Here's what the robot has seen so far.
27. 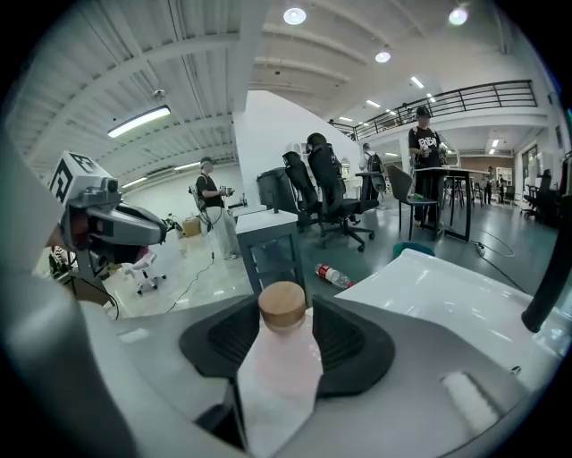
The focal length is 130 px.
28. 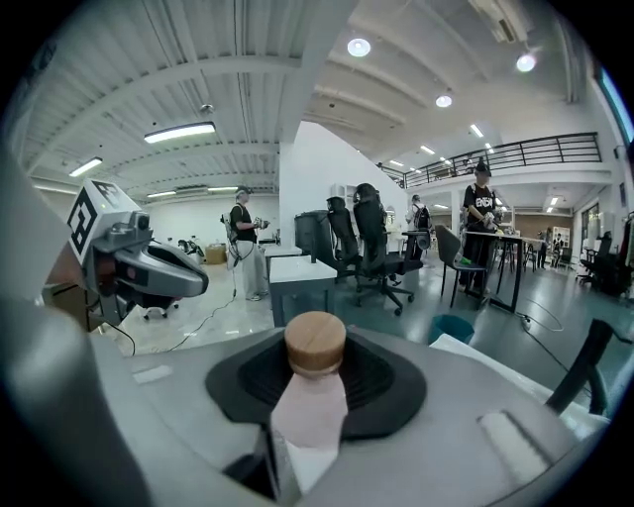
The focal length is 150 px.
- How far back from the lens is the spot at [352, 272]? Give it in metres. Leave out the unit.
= 2.04
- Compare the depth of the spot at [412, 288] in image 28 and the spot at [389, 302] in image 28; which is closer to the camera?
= spot at [389, 302] in image 28
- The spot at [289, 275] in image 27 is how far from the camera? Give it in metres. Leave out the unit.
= 1.22
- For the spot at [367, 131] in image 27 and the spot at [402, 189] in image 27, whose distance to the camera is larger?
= spot at [367, 131] in image 27
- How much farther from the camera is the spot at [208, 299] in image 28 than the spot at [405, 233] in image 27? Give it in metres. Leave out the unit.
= 0.74
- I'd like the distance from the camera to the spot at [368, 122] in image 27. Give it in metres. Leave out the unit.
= 4.67
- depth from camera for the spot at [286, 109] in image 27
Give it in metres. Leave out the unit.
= 2.76
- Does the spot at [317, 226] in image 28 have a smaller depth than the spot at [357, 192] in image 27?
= Yes.
